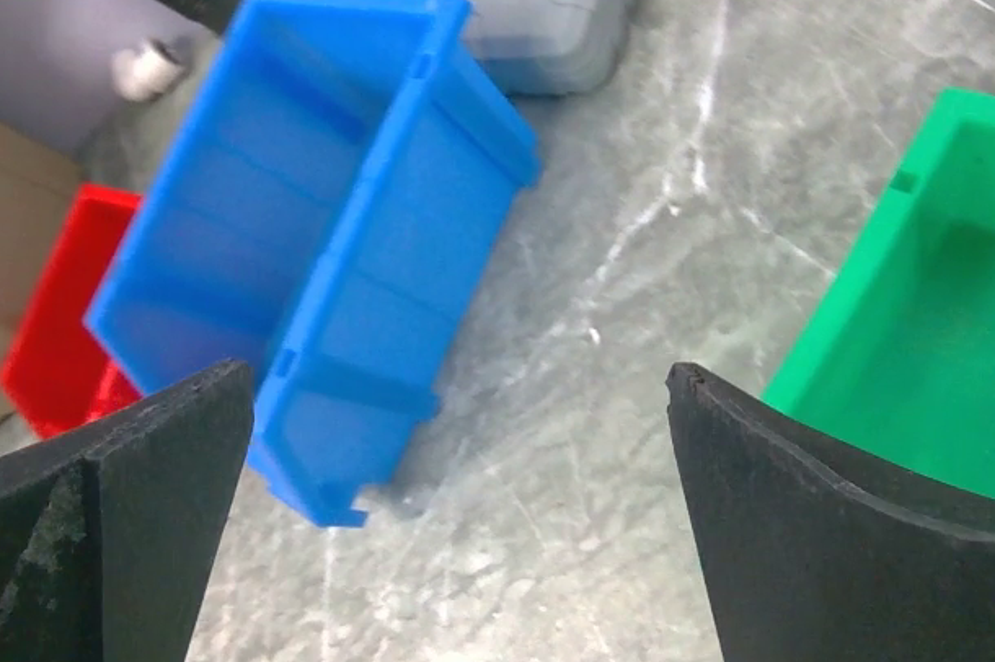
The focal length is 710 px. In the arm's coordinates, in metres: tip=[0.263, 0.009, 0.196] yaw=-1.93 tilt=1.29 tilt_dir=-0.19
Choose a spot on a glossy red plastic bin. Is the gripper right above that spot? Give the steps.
Glossy red plastic bin: at (64, 382)
Spot straight below the gripper: (692, 468)
Offset right in the picture ≈ -0.406 m
Offset up in the picture ≈ 0.075 m
Picture right, in the arm's axes = (cos(yaw), sin(yaw)) = (cos(-1.93), sin(-1.93)) = (-0.352, -0.936)
Picture up, in the arm's axes = (-sin(yaw), cos(yaw)) = (0.936, -0.352)
Move = offset right × picture right + offset up × picture up = -0.406 × (-0.352, -0.936) + 0.075 × (0.936, -0.352) = (0.213, 0.354) m
New position = tip + move = (0.263, 0.009) + (0.213, 0.354) = (0.476, 0.363) m
Length of the move = √(0.213² + 0.354²) = 0.413 m
Lined up (within 0.02 m)? 0.413 ≥ 0.02, so no
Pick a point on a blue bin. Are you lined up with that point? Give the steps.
Blue bin: at (212, 287)
Spot straight below the gripper: (692, 468)
Offset right in the picture ≈ -0.246 m
Offset up in the picture ≈ 0.109 m
Picture right, in the arm's axes = (cos(yaw), sin(yaw)) = (cos(-1.93), sin(-1.93)) = (-0.352, -0.936)
Picture up, in the arm's axes = (-sin(yaw), cos(yaw)) = (0.936, -0.352)
Move = offset right × picture right + offset up × picture up = -0.246 × (-0.352, -0.936) + 0.109 × (0.936, -0.352) = (0.189, 0.192) m
New position = tip + move = (0.263, 0.009) + (0.189, 0.192) = (0.452, 0.201) m
Length of the move = √(0.189² + 0.192²) = 0.269 m
Lined up (within 0.02 m)? 0.269 ≥ 0.02, so no
